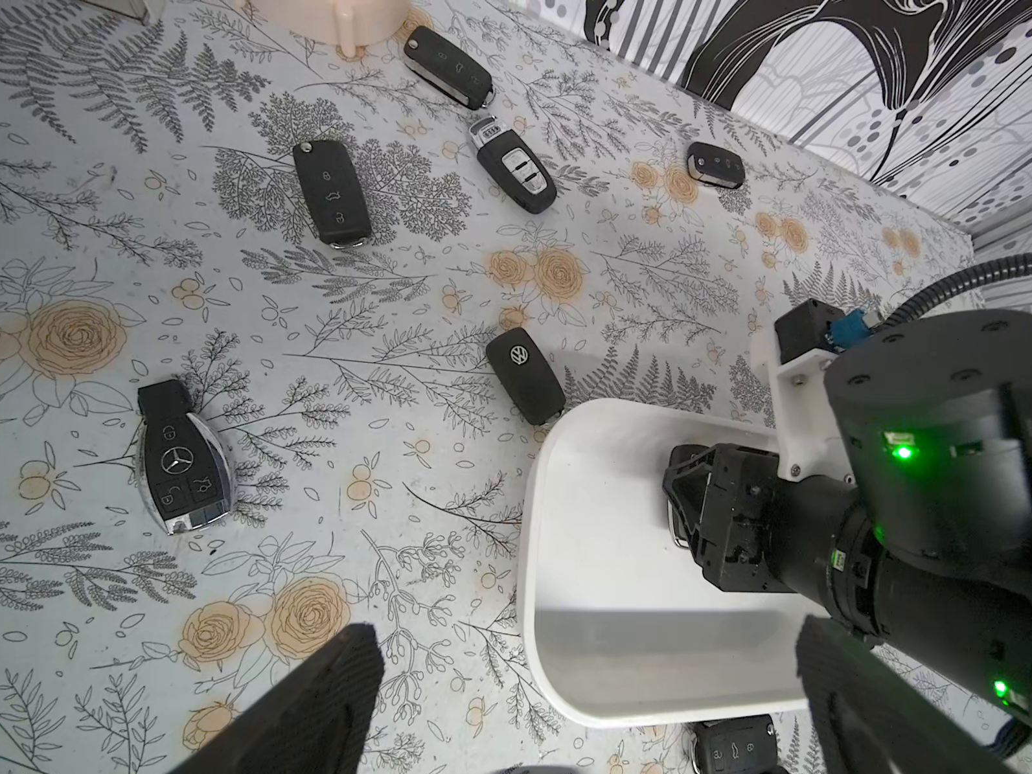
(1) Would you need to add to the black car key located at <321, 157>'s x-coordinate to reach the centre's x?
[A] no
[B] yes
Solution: [B]
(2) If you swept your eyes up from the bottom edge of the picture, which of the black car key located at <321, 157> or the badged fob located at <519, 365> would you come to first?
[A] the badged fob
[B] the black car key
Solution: [A]
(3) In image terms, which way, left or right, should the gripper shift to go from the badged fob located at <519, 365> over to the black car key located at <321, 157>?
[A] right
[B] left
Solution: [B]
